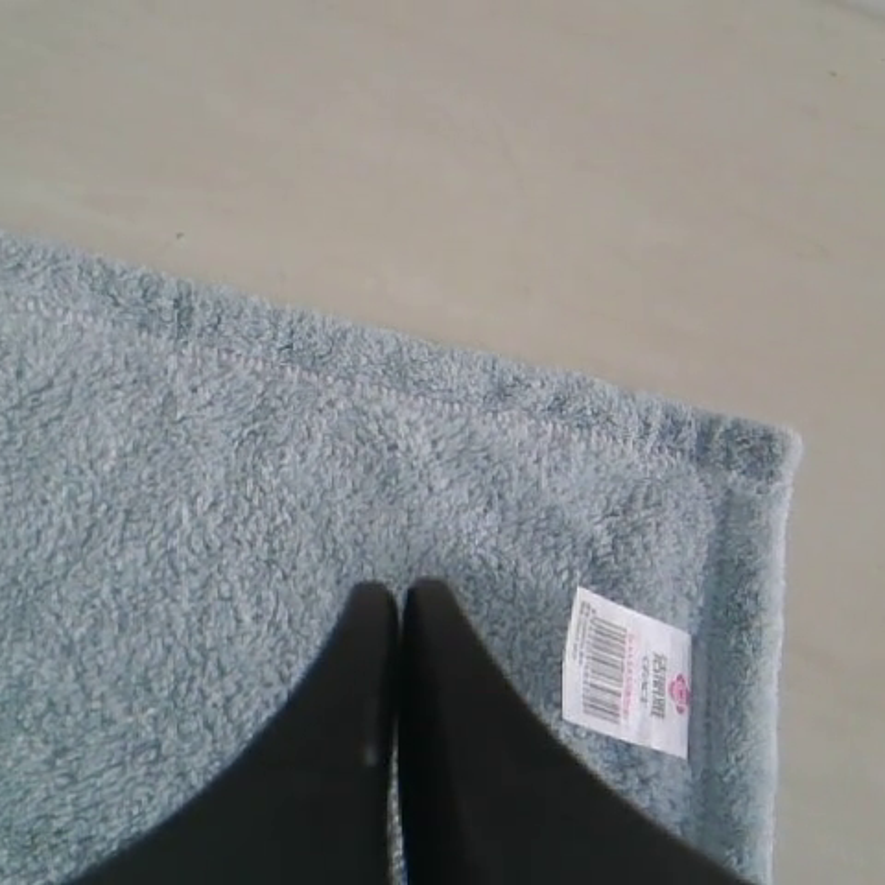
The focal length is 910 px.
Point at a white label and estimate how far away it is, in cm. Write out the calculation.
Position in the image: (627, 662)
Edges: (613, 737), (648, 617)
Span in the image = sqrt((648 - 613)**2 + (737 - 617)**2) = 125 px
True span ~ 3.1 cm
Depth = focal length * true span / span in the image = 910 * 3.1 / 125 = 22.6 cm
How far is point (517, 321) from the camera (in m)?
0.264
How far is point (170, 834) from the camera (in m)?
0.064
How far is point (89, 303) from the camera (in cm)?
24.2
